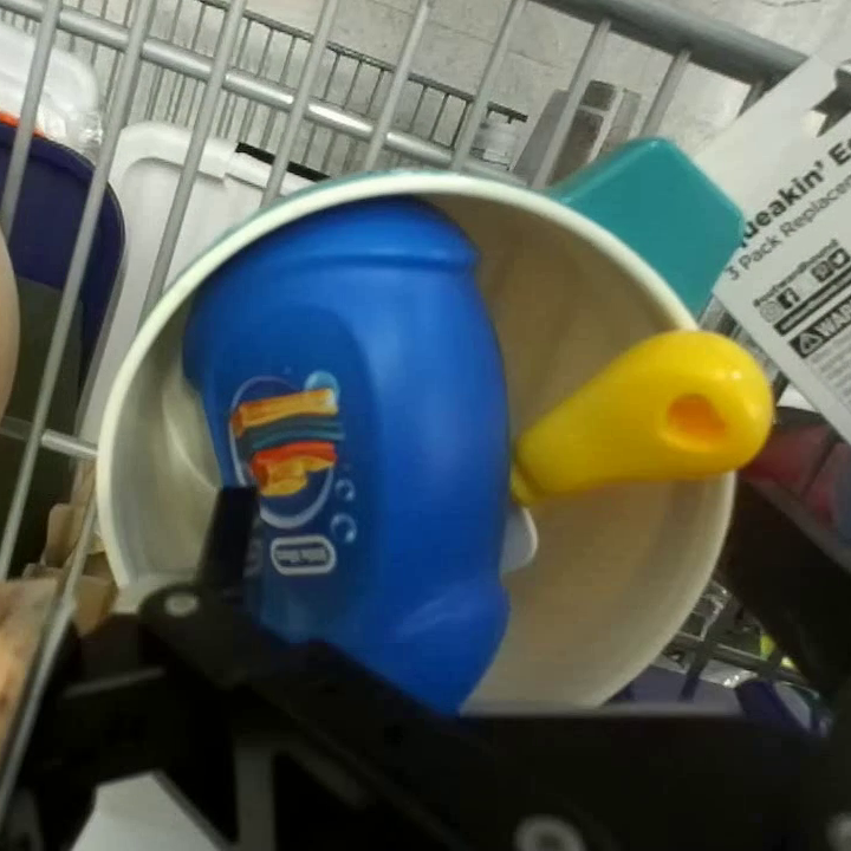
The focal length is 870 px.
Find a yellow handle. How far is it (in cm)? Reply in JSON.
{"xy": [663, 417], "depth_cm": 15.1}
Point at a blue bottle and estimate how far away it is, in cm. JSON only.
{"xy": [343, 368], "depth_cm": 15.6}
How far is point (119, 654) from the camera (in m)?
0.112
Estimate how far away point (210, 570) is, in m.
0.125
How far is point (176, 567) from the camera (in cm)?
19.4
